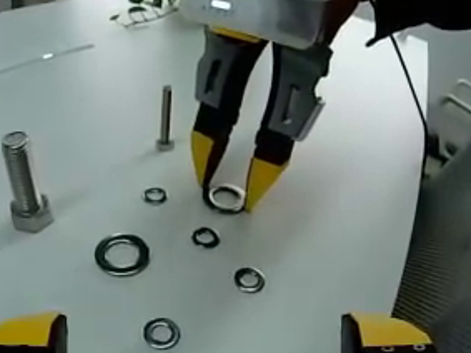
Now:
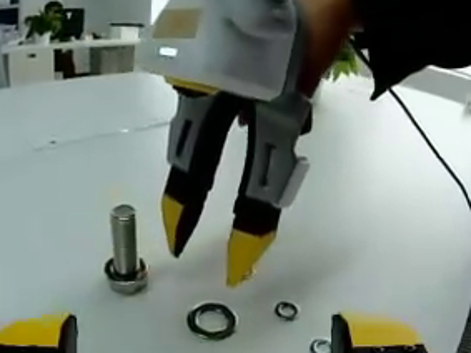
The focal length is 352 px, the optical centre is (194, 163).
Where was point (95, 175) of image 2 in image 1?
[3, 108]
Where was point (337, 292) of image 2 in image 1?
[262, 214]
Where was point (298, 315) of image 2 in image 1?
[219, 242]
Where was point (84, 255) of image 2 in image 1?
out of view
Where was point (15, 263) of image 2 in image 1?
out of view
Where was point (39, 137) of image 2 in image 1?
out of view
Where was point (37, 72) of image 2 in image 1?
out of view
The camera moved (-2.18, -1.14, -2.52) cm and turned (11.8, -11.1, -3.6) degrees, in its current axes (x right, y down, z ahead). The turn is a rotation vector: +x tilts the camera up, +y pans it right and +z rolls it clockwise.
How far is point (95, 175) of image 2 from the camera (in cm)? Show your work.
Match in image 1: (3, 108)
Lens distortion: too large to triangulate
Depth ≈ 44.1 cm
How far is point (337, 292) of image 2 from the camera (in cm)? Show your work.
Match in image 1: (262, 214)
Lens distortion: too large to triangulate
Depth ≈ 26.2 cm
